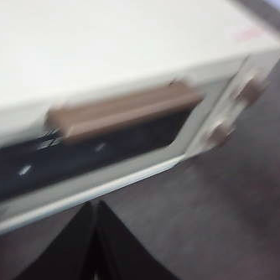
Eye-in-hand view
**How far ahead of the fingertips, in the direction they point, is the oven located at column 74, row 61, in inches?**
7.0 in

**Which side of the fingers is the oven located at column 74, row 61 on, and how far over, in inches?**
Left by 0.7 in

